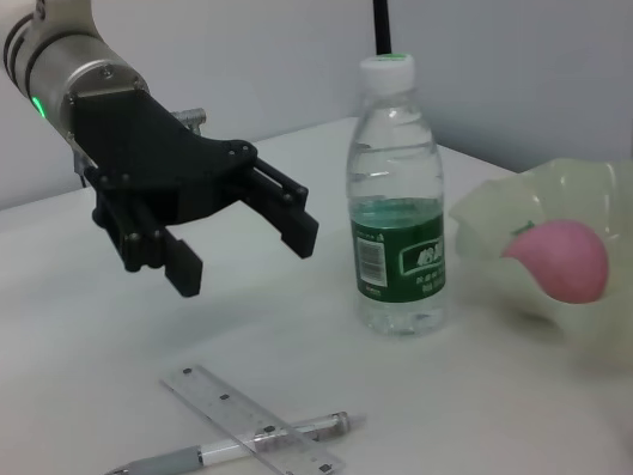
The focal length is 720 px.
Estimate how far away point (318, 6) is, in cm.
88.5
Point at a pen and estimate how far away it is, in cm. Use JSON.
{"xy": [330, 426], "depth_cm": 39.7}
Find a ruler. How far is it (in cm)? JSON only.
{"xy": [302, 461], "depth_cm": 38.2}
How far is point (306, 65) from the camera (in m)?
0.907
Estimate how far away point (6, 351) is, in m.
0.537
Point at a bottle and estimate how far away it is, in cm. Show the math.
Pixel: (395, 163)
Edges: (393, 54), (397, 334)
Size in pixels = √((397 − 393)² + (334 − 54)²) = 280 px
Physical size ≈ 17.7 cm
Distance = focal length × physical size / size in pixels = 720 × 17.7 / 280 = 45.5 cm
